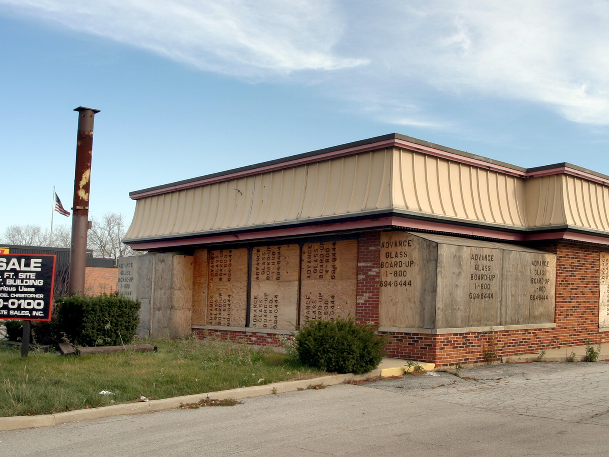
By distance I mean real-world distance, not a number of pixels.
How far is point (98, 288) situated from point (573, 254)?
35192mm

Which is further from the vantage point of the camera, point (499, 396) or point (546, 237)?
point (546, 237)

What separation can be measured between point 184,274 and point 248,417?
10982 mm

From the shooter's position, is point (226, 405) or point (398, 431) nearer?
point (398, 431)

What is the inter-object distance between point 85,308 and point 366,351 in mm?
6273

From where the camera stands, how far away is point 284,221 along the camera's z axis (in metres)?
15.5

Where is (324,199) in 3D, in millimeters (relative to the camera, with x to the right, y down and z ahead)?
(474, -658, 14622)

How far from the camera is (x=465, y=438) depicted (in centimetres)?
738

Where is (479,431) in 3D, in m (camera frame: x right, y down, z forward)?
(2.14, 2.48, 7.71)

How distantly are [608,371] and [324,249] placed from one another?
6803mm

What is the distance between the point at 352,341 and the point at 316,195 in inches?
175

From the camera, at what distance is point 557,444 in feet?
22.8

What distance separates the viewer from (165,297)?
62.1ft

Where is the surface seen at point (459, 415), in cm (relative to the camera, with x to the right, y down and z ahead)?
(214, 258, 870)

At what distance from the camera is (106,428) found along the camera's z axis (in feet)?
26.7

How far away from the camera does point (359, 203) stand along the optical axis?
13.6 metres

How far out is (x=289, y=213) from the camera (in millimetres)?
15492

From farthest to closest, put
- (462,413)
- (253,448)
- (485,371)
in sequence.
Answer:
(485,371) → (462,413) → (253,448)

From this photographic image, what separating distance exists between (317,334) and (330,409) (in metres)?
2.80

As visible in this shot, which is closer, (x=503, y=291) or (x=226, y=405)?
(x=226, y=405)

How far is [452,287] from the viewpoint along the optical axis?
43.0ft

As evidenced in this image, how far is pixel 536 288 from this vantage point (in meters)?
15.1

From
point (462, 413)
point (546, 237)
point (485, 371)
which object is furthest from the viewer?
point (546, 237)
